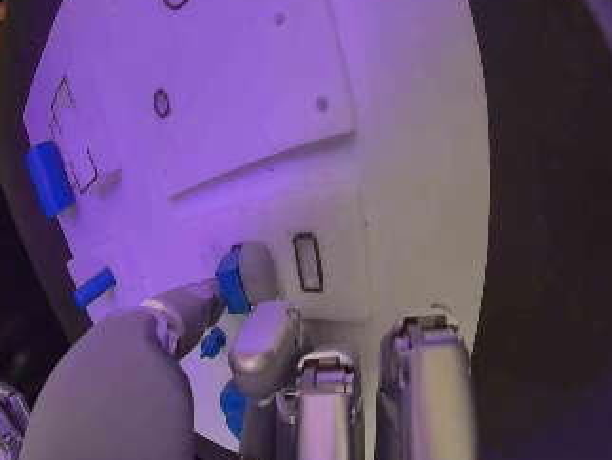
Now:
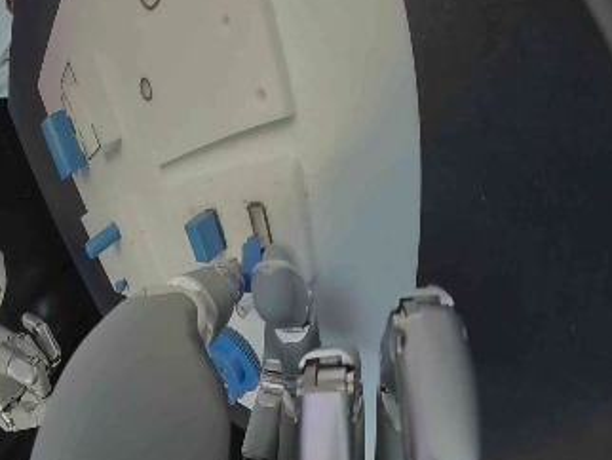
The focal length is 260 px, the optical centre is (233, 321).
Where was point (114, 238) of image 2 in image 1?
[108, 285]
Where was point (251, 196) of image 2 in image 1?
[299, 226]
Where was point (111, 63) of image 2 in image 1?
[115, 78]
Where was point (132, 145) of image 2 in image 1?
[135, 174]
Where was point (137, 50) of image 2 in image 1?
[153, 58]
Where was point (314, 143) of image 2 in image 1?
[378, 164]
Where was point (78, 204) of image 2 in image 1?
[63, 248]
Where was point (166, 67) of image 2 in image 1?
[192, 75]
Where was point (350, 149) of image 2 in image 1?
[418, 170]
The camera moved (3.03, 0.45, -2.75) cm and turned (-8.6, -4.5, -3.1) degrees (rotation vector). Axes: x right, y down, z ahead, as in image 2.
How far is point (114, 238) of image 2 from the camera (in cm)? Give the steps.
Same point in image 1: (108, 285)
Lens distortion: too large to triangulate
Depth: about 25.0 cm
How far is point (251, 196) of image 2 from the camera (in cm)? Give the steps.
Same point in image 1: (299, 226)
Lens distortion: too large to triangulate
Depth: about 13.0 cm
